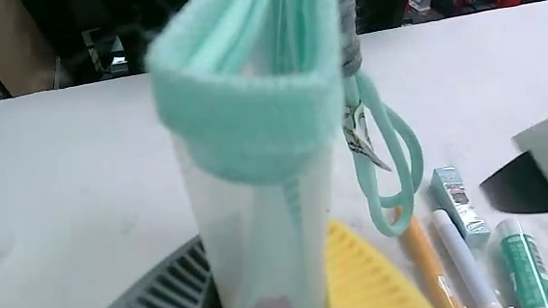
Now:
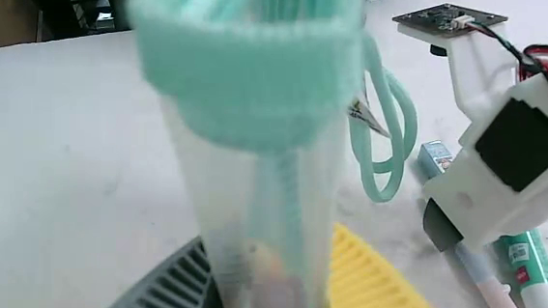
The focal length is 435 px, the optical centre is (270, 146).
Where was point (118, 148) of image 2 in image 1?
[134, 187]
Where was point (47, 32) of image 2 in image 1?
[65, 78]
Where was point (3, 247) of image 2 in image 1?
[25, 290]
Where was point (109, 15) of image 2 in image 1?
[123, 59]
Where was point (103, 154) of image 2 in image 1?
[120, 195]
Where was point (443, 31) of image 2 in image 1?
moved
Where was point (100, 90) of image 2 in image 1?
[115, 132]
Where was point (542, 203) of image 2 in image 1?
moved
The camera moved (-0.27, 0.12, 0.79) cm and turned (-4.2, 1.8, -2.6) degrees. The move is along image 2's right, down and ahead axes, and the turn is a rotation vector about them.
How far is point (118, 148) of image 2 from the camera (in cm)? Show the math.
In image 1: (134, 187)
Lens distortion: small
Corrected for the turn = (134, 187) rotated by (4.2, -1.8, 2.6) degrees = (118, 149)
Shift in y = 149 - 148 = 1 px, too small to triangulate
Estimated depth ≈ 33.1 cm
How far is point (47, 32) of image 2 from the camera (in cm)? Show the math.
In image 1: (65, 78)
Lens distortion: small
Corrected for the turn = (65, 78) rotated by (4.2, -1.8, 2.6) degrees = (49, 34)
Shift in x = 49 - 47 = 2 px, too small to triangulate
Estimated depth ≈ 120.8 cm
